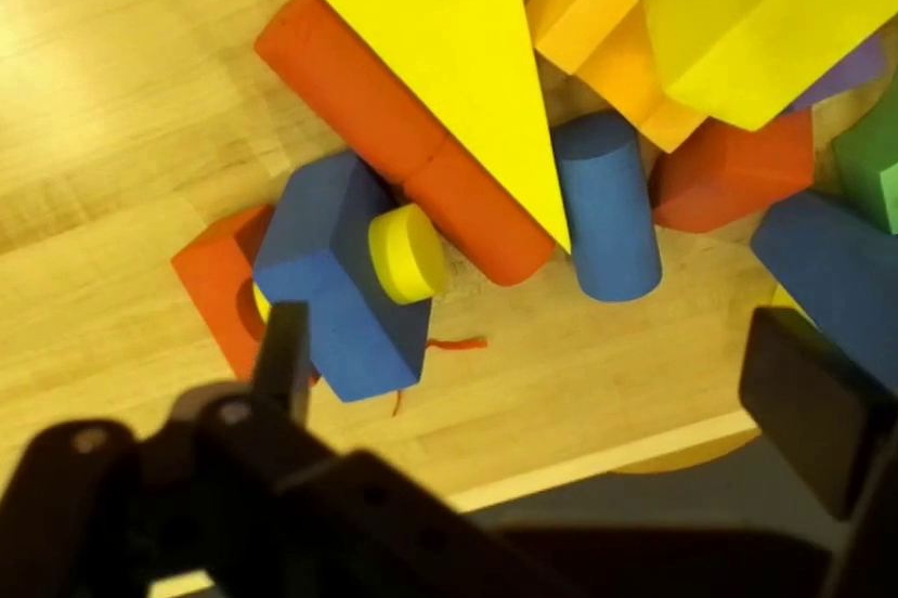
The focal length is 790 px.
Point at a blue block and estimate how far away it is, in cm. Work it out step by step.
Location: (368, 332)
Edges: (300, 168), (378, 395)
Apparent size = √((378 − 300)² + (395 − 168)²) = 240 px
True size ≈ 10.4 cm
Depth = focal length × true size / apparent size = 790 × 10.4 / 240 = 34.2 cm
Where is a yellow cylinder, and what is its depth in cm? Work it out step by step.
Location: (403, 237)
Edges: (394, 210), (420, 300)
Apparent size = √((420 − 394)² + (300 − 210)²) = 94 px
True size ≈ 3.7 cm
Depth = focal length × true size / apparent size = 790 × 3.7 / 94 = 31.1 cm
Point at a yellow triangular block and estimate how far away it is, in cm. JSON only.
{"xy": [768, 7], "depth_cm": 24.5}
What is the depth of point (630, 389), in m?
0.446
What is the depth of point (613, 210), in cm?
33.3
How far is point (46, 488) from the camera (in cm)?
9.6
